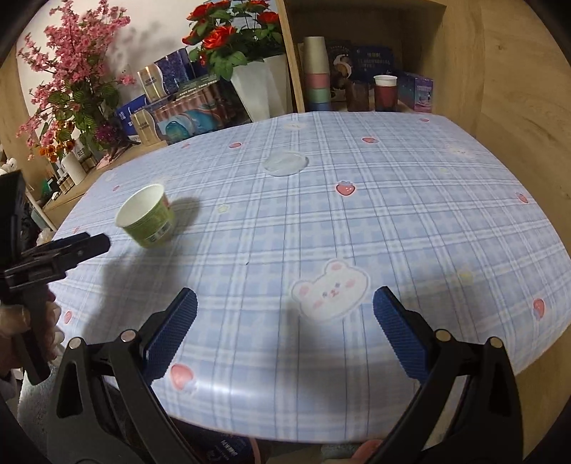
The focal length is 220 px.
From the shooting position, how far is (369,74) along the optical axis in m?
0.596

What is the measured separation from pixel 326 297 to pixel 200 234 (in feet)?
0.557

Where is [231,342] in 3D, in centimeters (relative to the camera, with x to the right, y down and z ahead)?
(-4.5, 9.4, 16.1)

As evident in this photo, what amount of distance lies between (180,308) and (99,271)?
0.289 metres

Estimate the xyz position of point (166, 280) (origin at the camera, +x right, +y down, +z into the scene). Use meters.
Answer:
(-0.134, 0.057, 0.217)

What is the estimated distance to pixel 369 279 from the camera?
7.08 inches

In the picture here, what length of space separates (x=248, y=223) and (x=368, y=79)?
2.356 ft

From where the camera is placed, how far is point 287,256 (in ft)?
0.700

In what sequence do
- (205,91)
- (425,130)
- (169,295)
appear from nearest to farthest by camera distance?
(169,295), (425,130), (205,91)

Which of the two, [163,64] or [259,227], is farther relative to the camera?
[163,64]

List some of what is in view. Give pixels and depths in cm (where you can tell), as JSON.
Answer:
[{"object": "cup", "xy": [146, 218], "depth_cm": 22.5}, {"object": "wooden shelf", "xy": [461, 65]}, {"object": "clear plastic lid", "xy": [286, 163]}]

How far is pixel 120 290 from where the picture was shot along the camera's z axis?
0.216m

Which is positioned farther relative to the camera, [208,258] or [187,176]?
[187,176]

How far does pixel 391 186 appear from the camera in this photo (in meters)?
0.260

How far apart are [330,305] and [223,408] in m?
0.124

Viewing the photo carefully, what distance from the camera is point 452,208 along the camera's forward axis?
0.214 m

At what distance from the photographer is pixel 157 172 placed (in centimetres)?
43.3

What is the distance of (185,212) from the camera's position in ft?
0.978
